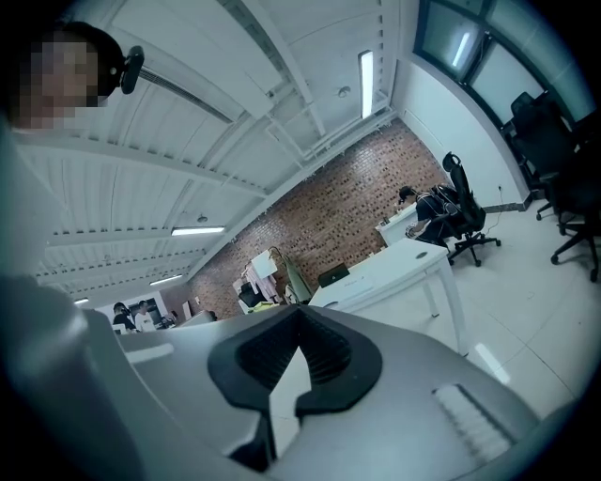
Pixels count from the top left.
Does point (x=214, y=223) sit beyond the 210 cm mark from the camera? yep
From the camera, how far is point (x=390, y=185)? around 232.9 cm
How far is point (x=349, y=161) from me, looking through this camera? around 257.0 cm
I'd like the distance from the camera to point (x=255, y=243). around 348.1 cm
